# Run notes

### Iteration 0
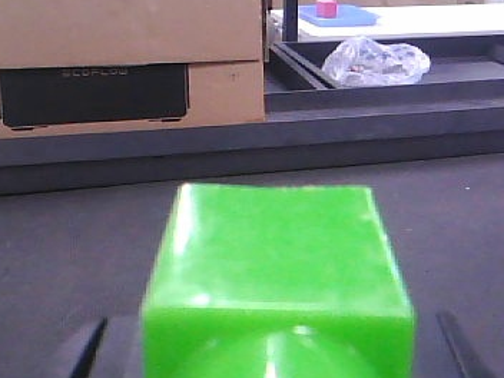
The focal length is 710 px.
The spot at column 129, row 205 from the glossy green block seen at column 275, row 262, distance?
807 mm
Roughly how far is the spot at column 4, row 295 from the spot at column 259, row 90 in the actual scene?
438 mm

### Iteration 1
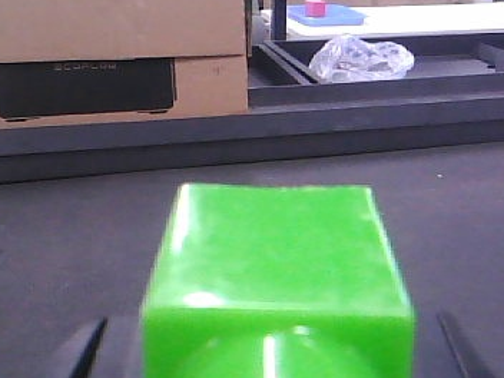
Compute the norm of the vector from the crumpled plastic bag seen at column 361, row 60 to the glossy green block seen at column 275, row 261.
1730 mm
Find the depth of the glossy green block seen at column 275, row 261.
97 mm

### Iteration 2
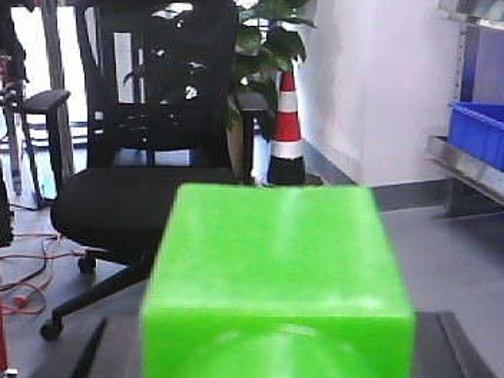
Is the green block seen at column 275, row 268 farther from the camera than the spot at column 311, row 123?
No
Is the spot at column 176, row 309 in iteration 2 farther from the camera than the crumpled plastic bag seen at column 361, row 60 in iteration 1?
No
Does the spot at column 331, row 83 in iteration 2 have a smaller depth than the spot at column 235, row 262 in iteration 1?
No
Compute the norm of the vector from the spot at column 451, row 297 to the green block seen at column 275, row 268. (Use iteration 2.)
2182 mm
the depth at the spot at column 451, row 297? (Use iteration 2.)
2164 mm
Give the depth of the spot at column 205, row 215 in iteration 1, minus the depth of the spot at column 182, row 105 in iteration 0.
-838 mm
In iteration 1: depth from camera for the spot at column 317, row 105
1255 mm
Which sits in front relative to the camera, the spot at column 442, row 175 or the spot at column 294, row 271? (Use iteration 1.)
The spot at column 294, row 271
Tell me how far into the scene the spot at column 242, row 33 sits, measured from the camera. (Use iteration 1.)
973 mm
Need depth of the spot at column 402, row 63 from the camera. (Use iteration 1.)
1803 mm
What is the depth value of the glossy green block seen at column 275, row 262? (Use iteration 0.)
96 mm
